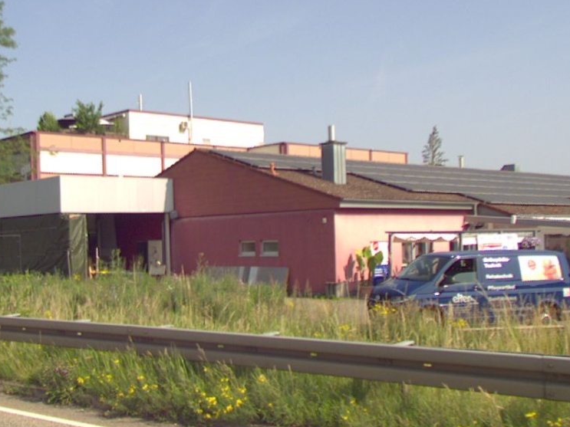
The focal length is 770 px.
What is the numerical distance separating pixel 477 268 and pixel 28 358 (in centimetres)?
1259

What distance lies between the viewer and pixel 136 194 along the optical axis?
33562mm

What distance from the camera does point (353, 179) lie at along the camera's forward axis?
35951 mm

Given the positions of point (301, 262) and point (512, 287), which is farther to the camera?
point (301, 262)

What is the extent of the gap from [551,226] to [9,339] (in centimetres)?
2789

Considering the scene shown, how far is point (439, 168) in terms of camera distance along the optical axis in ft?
234

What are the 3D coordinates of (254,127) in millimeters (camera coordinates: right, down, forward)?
(-2782, -7268, 67825)

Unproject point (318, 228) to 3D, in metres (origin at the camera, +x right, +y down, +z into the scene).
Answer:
(1.20, 0.56, 29.38)

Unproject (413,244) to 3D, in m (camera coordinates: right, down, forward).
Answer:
(4.57, 1.13, 29.08)

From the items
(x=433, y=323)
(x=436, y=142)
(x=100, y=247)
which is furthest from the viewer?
(x=436, y=142)

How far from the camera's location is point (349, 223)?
29.6 metres

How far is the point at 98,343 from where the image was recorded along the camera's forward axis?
25.9 feet

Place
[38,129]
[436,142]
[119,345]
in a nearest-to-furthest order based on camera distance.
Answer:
[119,345] < [38,129] < [436,142]

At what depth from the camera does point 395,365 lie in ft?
20.2

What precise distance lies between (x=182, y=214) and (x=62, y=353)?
2604cm

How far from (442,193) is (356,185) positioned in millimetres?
4327

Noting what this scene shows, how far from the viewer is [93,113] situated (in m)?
54.8

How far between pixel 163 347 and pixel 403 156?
212 feet

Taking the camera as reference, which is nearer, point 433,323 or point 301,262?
point 433,323

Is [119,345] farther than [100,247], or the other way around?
[100,247]

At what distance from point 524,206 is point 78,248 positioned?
2085cm

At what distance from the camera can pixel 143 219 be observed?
3653 centimetres

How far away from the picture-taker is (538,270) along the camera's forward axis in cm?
1925
